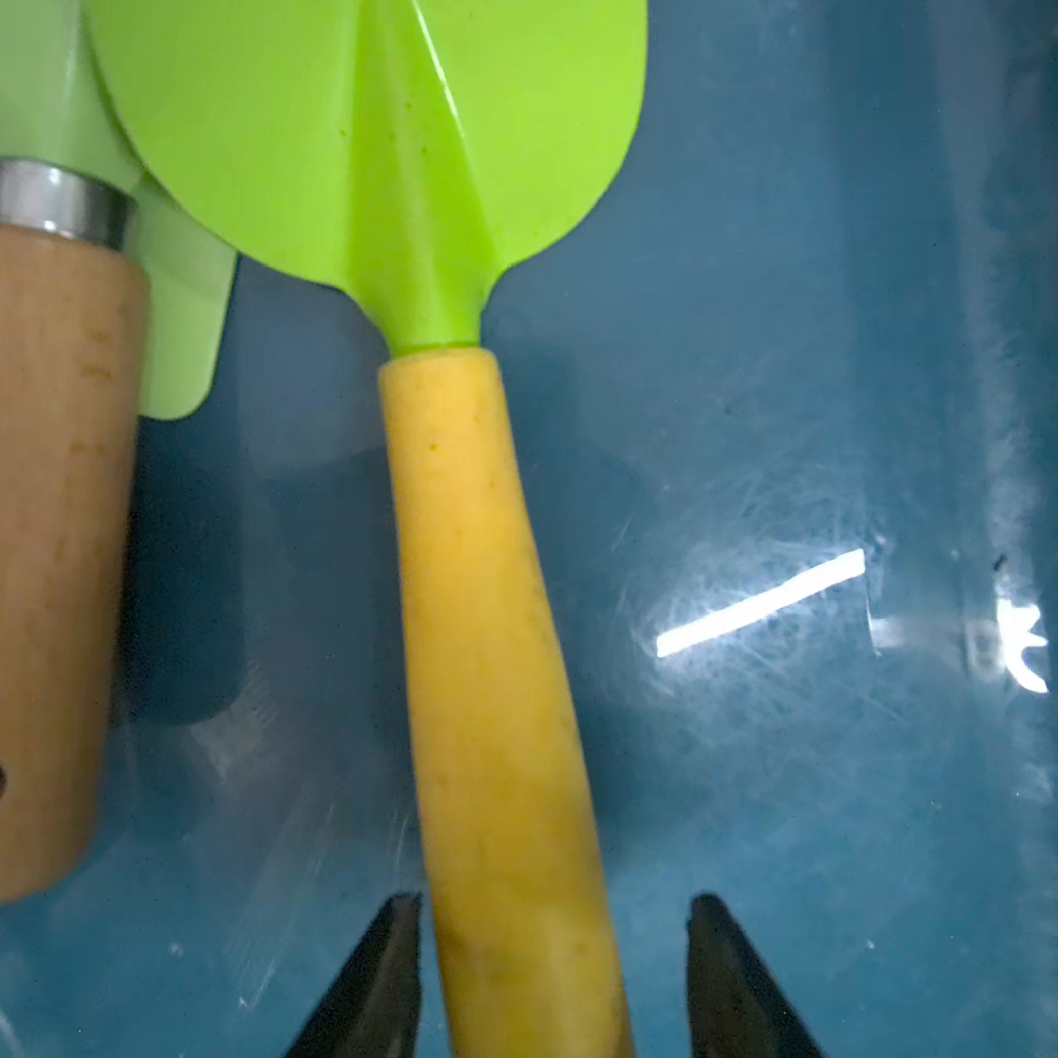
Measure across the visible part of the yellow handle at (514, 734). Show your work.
Physical span ≈ 1.9 cm
Opposite edges: (413, 751), (574, 724)
Span in pixels = √((574 − 413)² + (751 − 724)²) = 163 px
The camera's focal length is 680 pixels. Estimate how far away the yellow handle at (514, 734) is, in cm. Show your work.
Distance from the camera = focal length × physical span ÷ span in pixels = 680 × 1.9 ÷ 163 = 7.9 cm
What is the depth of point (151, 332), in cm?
9.9
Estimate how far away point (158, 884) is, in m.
0.126
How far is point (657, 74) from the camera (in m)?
0.097
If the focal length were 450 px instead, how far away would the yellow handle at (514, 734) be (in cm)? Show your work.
Distance from the camera = focal length × physical span ÷ span in pixels = 450 × 1.9 ÷ 163 = 5.2 cm
